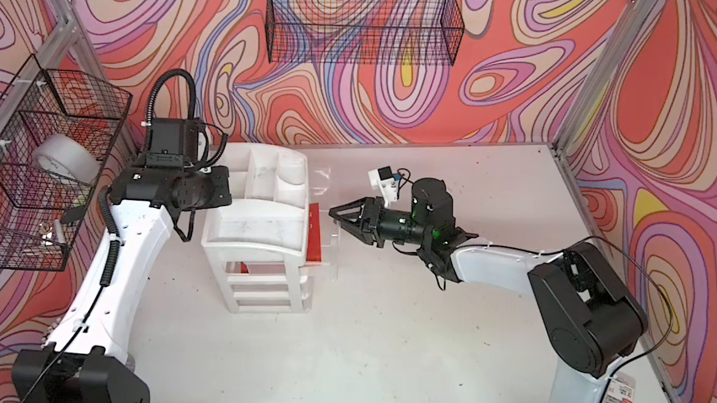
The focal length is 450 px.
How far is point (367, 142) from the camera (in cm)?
125.9
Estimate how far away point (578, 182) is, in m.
1.204
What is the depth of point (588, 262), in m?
0.533
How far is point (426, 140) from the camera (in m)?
1.252
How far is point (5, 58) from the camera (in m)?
0.785
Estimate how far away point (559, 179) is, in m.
1.170
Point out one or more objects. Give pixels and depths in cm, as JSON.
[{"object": "white tape roll", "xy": [64, 157], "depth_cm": 74.9}]
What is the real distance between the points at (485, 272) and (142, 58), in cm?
88.9
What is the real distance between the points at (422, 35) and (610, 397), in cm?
81.3
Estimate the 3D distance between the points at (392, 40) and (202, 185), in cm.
60.2
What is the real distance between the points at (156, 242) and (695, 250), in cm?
91.0
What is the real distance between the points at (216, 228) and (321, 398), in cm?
36.8
